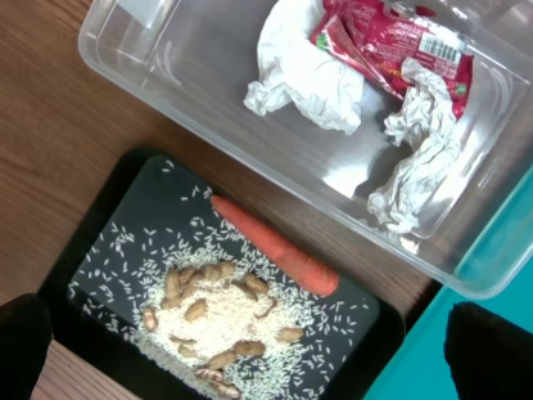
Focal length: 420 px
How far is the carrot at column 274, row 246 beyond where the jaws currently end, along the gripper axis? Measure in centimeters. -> 21.2 centimeters.
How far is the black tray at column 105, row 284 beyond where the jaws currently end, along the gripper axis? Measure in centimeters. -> 22.5 centimeters.
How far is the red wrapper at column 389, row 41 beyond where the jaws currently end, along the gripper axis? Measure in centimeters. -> 25.2 centimeters.
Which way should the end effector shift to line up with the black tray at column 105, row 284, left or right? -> Left.
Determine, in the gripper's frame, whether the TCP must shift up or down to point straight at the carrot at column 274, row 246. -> Down.
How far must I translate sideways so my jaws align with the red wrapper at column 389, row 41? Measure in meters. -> Right 0.105 meters.
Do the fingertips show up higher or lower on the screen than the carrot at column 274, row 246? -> Lower.
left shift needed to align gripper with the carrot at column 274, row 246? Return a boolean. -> False
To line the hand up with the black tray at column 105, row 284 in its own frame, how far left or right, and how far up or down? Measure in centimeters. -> Left 13.1 centimeters, then down 19.0 centimeters.
